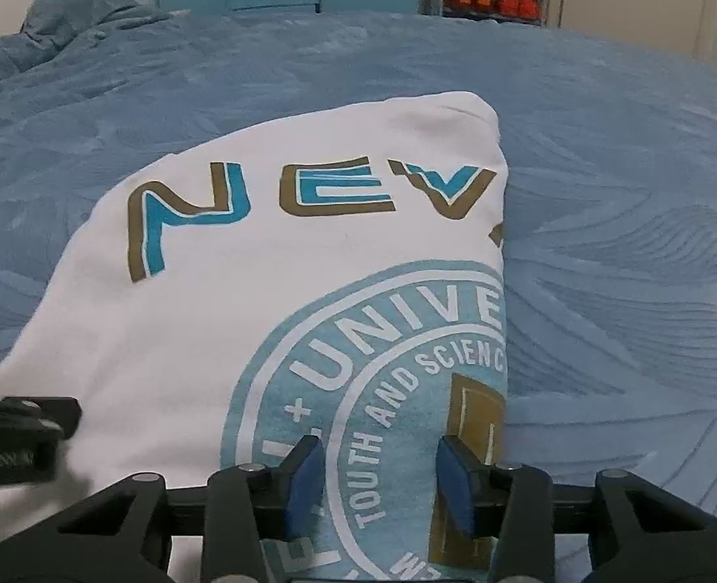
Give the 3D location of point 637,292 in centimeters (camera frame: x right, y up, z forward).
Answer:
(14.9, 0.2, 23.2)

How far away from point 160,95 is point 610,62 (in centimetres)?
71.2

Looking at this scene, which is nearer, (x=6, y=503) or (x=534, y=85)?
(x=6, y=503)

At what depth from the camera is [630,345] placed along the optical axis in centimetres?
20.2

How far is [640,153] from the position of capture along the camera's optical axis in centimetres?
38.8

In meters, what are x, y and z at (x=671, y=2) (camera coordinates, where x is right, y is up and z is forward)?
(1.500, 1.489, 1.733)

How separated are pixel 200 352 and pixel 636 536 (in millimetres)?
146

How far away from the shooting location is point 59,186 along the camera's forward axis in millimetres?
391

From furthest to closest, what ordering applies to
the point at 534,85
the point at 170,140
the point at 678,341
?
the point at 534,85 → the point at 170,140 → the point at 678,341

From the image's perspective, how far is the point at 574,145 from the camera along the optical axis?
39.3cm

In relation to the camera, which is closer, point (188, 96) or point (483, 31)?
point (188, 96)

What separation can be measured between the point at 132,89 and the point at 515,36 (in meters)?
0.670

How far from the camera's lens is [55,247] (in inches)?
12.19

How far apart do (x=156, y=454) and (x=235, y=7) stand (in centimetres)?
211.0

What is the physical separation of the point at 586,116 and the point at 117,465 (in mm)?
520

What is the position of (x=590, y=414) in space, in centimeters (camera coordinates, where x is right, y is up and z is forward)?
(9.3, -4.8, 17.5)

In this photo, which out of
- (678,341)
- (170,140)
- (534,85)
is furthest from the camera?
(534,85)

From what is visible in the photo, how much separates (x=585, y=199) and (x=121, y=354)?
0.297 metres

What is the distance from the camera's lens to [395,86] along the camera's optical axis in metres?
0.544

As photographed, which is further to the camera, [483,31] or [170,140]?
[483,31]

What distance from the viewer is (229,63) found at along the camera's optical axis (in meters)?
0.678

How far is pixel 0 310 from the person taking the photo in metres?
0.256

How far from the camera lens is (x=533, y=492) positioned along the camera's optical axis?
0.269 feet
